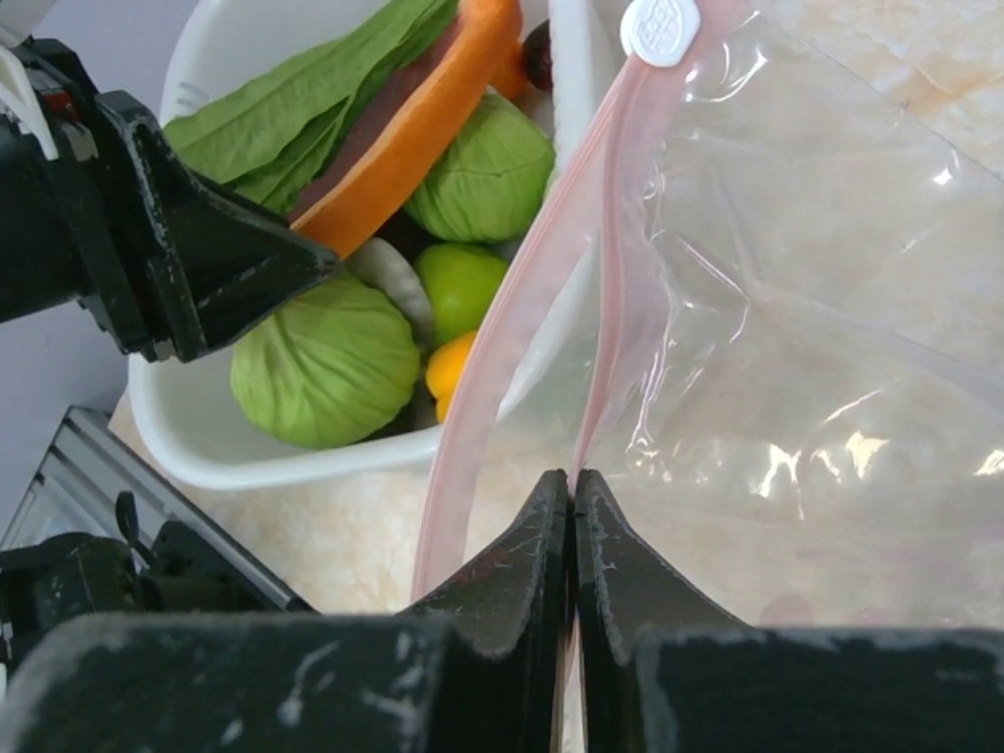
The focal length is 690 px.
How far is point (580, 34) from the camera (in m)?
0.30
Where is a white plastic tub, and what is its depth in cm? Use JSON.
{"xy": [241, 32], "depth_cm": 44.5}
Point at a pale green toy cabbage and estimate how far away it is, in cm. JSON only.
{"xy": [326, 359], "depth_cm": 34.8}
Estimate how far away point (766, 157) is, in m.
0.38
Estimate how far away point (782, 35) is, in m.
0.41
